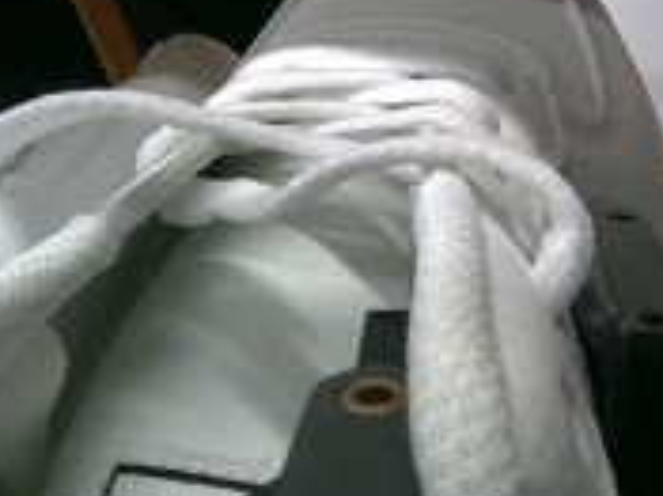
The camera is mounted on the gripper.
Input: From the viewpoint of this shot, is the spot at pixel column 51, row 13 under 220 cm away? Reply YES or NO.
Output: YES
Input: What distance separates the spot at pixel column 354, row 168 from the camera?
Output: 11.1 cm
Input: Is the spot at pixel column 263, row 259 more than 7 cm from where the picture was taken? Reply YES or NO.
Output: YES
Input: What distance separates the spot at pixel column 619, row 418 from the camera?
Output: 7.6 cm
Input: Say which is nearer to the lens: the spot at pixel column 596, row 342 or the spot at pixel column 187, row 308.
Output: The spot at pixel column 596, row 342
